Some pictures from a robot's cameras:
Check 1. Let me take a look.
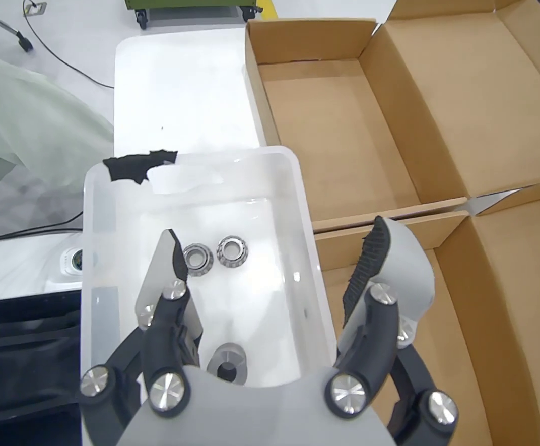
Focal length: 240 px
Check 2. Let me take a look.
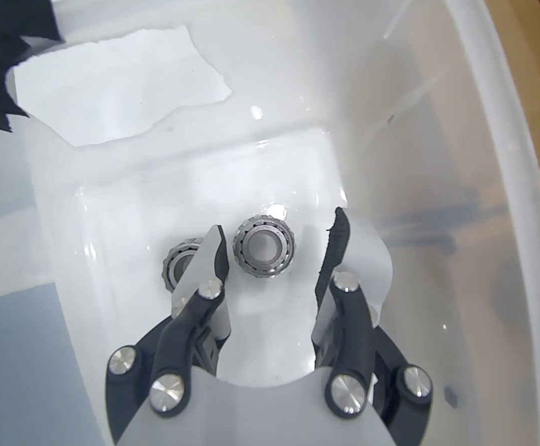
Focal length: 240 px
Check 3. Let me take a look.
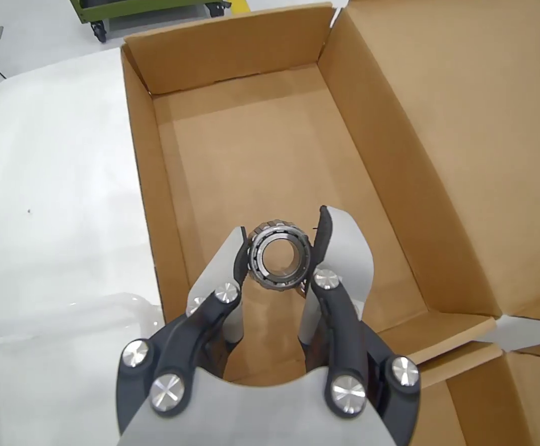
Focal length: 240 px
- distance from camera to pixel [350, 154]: 25.8 centimetres
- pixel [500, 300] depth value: 15.3 centimetres
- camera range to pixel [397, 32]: 21.7 centimetres
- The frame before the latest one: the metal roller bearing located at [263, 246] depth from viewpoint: 14.1 centimetres
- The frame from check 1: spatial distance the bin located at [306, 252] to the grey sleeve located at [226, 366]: 12.8 centimetres
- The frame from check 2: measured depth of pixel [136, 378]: 6.6 centimetres
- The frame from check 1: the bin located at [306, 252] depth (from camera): 21.7 centimetres
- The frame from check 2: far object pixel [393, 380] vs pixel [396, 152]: Pixel [396, 152]
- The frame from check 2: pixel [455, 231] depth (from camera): 8.2 centimetres
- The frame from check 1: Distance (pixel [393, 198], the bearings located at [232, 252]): 23.8 centimetres
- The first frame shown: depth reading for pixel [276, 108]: 37.2 centimetres
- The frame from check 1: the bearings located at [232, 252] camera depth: 29.6 centimetres
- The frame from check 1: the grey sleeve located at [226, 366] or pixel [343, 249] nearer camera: The grey sleeve located at [226, 366]
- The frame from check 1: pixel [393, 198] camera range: 34.2 centimetres
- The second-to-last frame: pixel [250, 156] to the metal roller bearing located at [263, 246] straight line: 5.9 centimetres
